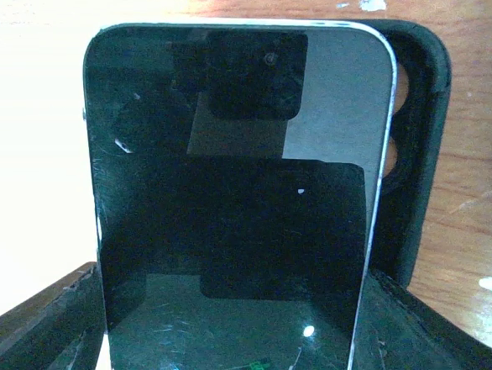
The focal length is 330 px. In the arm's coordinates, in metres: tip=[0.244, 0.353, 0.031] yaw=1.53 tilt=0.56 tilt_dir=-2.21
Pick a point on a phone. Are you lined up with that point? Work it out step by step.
Phone: at (236, 210)
Where the gripper would land: (232, 278)
Error right in the picture ≈ 0.006 m
Error up in the picture ≈ 0.023 m
Picture right, in the arm's axes = (cos(yaw), sin(yaw)) = (cos(1.53), sin(1.53)) = (0.041, 0.999)
Picture up, in the arm's axes = (-sin(yaw), cos(yaw)) = (-0.999, 0.041)
Move = error right * picture right + error up * picture up = 0.006 * (0.041, 0.999) + 0.023 * (-0.999, 0.041) = (-0.023, 0.007) m
New position = tip + move = (0.244, 0.353) + (-0.023, 0.007) = (0.221, 0.360) m
Distance to move = sqrt((-0.023)^2 + 0.007^2) = 0.024 m
Lined up (within 0.02 m)? 0.024 >= 0.02, so no
